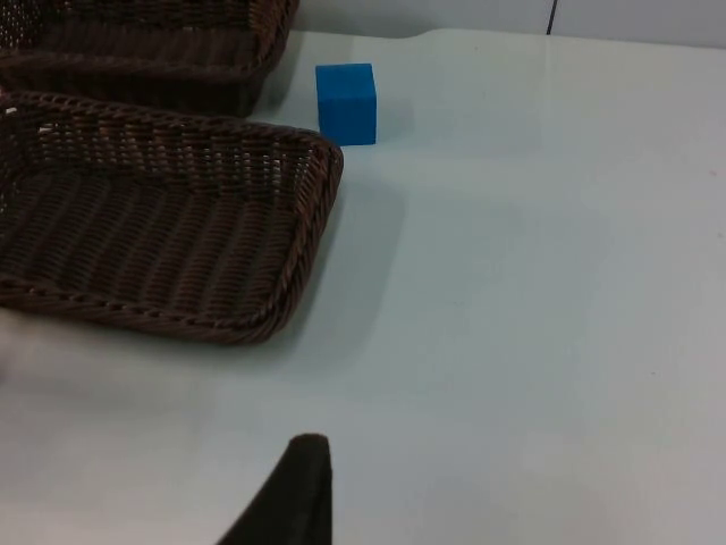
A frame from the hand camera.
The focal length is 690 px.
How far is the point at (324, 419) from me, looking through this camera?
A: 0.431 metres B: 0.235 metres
A
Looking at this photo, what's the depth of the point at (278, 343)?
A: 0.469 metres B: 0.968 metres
A
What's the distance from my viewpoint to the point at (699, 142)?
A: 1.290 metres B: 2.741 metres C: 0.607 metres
C
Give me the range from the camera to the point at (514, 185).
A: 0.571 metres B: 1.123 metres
A
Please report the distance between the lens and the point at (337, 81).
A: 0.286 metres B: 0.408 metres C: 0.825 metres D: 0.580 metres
D
